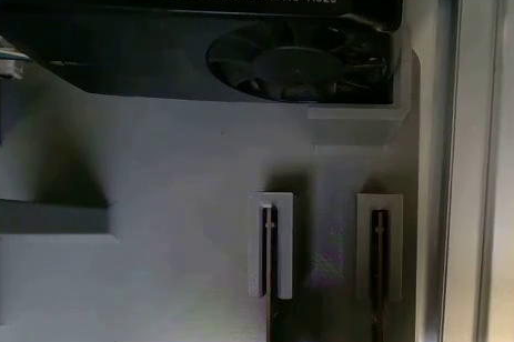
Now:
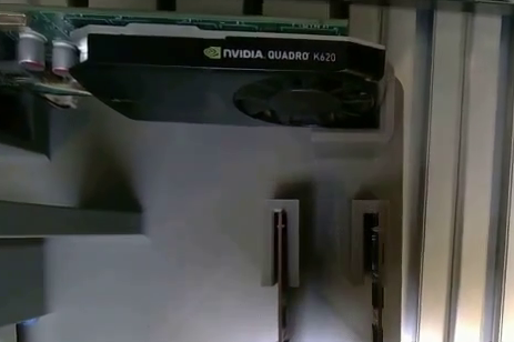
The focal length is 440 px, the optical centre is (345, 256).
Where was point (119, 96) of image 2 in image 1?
[60, 56]
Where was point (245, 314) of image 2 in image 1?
[230, 331]
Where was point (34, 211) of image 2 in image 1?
out of view
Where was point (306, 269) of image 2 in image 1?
[304, 277]
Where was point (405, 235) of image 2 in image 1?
[422, 238]
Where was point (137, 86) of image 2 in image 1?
[77, 40]
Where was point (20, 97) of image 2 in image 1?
out of view
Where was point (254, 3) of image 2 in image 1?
out of view
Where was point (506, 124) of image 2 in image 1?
out of view
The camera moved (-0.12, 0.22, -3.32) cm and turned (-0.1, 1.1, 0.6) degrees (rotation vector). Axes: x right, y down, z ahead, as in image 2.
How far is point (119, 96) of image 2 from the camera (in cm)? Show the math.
Match in image 1: (60, 56)
Lens distortion: too large to triangulate
Depth ≈ 14.2 cm
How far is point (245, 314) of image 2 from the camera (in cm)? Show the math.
Match in image 1: (230, 331)
Lens distortion: small
Corrected for the turn = (230, 331) rotated by (0.1, -1.1, -0.6) degrees = (222, 332)
Parallax in x = 222 - 245 = -23 px
Pixels from centre = 222 - 345 = -123 px
Depth = (focal length * move right - pixels from centre * move ahead) / parallax = (440 * (-0.12) - (-123) * (-3.32)) / (-23) = (-52.8 - 408.36) / (-23) = -461.16 / (-23) = 20.1 cm
